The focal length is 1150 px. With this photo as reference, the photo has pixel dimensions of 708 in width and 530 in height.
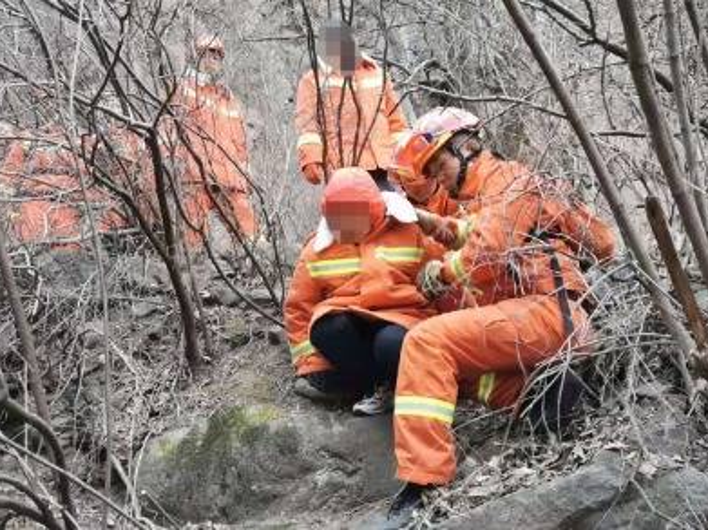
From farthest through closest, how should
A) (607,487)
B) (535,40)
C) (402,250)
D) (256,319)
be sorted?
(256,319), (402,250), (607,487), (535,40)

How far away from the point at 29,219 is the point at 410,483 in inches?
109

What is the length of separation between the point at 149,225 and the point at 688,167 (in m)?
4.00

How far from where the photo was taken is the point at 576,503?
4.08 metres

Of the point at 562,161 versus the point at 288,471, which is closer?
the point at 562,161

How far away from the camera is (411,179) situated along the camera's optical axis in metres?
5.05

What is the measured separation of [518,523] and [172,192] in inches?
97.5

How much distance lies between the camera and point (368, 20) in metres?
8.17

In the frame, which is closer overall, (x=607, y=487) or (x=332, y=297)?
(x=607, y=487)

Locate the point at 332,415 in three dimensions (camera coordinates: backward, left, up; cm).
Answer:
(-525, 10, -69)

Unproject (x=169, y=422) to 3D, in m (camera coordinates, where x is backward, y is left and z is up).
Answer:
(-5.68, 0.90, -0.77)

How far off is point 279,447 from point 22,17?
2142mm

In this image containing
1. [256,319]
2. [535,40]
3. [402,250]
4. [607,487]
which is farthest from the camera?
[256,319]

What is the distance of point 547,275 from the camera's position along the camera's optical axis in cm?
442

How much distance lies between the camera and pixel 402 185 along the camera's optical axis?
16.7 feet

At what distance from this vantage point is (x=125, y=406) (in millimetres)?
5885

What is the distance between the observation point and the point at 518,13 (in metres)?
1.55

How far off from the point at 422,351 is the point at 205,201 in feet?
6.61

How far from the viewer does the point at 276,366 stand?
5.81 m

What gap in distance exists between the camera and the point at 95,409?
5.82 metres

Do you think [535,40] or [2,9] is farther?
[2,9]

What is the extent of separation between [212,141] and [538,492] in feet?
8.67

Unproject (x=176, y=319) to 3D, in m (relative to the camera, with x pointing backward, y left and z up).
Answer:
(-6.25, 0.96, -0.29)
